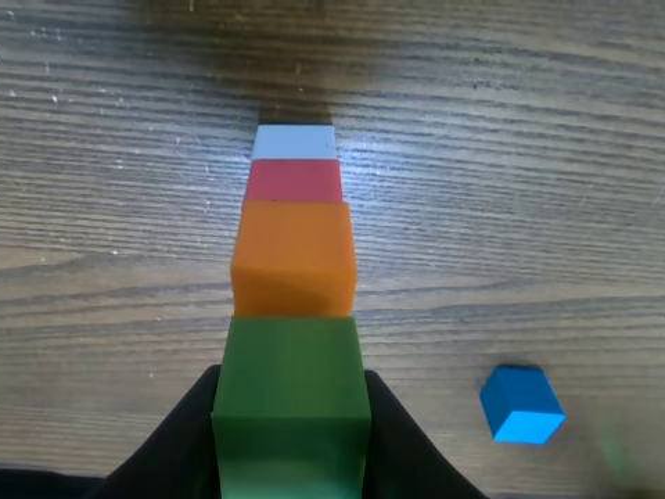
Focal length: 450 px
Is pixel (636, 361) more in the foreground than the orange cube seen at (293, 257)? no
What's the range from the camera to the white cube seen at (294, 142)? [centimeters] Approximately 14.1 centimeters.
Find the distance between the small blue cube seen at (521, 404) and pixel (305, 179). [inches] Best guess: 6.6 inches.
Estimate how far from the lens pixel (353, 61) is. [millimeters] Somewhere near 142 millimeters.
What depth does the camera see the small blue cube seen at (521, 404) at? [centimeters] 22.3 centimeters from the camera.
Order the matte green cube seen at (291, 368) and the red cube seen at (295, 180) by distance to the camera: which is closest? That would be the matte green cube.
